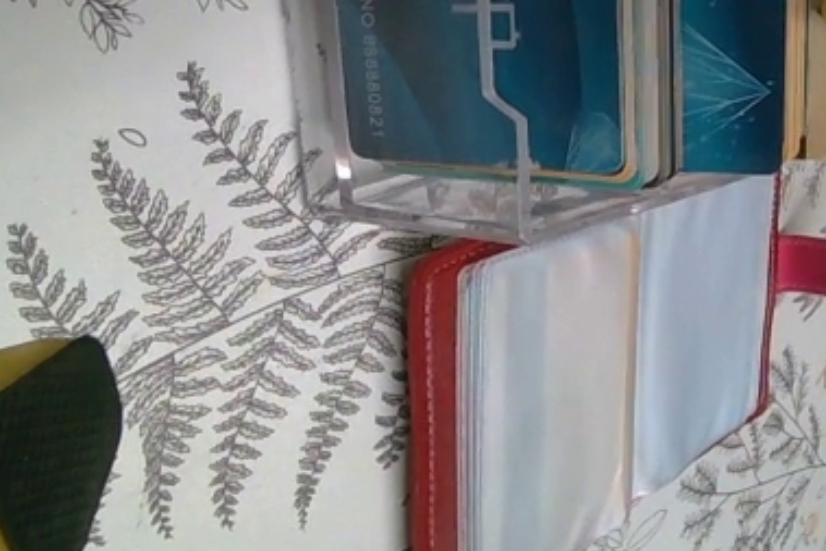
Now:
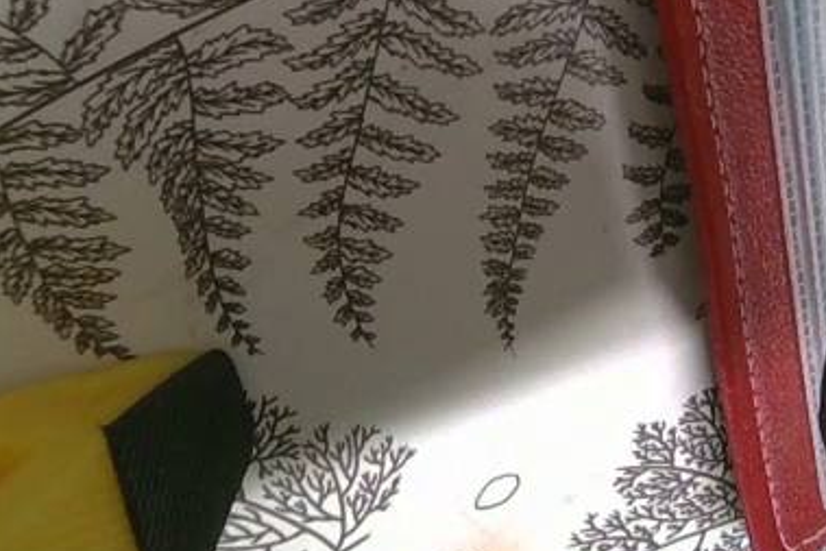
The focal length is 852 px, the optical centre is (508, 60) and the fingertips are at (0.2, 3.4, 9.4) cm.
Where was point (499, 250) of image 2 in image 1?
[307, 467]
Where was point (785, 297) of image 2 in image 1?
[452, 491]
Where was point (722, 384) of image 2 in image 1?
[414, 545]
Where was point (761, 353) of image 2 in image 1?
[437, 525]
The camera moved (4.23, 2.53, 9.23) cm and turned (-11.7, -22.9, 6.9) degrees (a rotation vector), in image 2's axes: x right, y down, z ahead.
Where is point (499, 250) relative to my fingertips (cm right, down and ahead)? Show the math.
In image 1: (307, 467)
Lens distortion: small
Without the rotation = (307, 467) rotated by (11.7, 22.9, -6.9) degrees = (692, 267)
Disparity in x = 692 - 499 = 193 px
Pixels from centre = 692 - 508 = 184 px
Depth = (focal length * move right - pixels from centre * move ahead) / disparity = (852 * 4.23 - 184 * 9.23) / 193 = (3603.96 - 1698.32) / 193 = 1905.64 / 193 = 9.9 cm
Right of the camera = (x - centre x) * depth / focal length = (499 - 508) * 9.9 / 852 = -0.1 cm
Down from the camera = (y - centre y) * depth / focal length = (250 - 60) * 9.9 / 852 = 2.2 cm
Offset = (right, down, depth) - fingertips = (-0.1, 2.2, 9.9) - (0.2, 3.4, 9.4) = (-0.3, -1.2, 0.5) cm
Between the fingers? maybe
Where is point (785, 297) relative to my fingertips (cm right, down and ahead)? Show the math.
In image 1: (452, 491)
Lens distortion: small
Without the rotation = (452, 491) rotated by (11.7, 22.9, -6.9) degrees = (837, 292)
Disparity in x = 837 - 785 = 52 px
Pixels from centre = 837 - 508 = 329 px
Depth = (focal length * move right - pixels from centre * move ahead) / disparity = (852 * 4.23 - 329 * 9.23) / 52 = (3603.96 - 3036.67) / 52 = 567.29 / 52 = 10.9 cm
Right of the camera = (x - centre x) * depth / focal length = (785 - 508) * 10.9 / 852 = 3.5 cm
Down from the camera = (y - centre y) * depth / focal length = (297 - 60) * 10.9 / 852 = 3.0 cm
Offset = (right, down, depth) - fingertips = (3.5, 3.0, 10.9) - (0.2, 3.4, 9.4) = (3.3, -0.4, 1.5) cm
Between the fingers? maybe
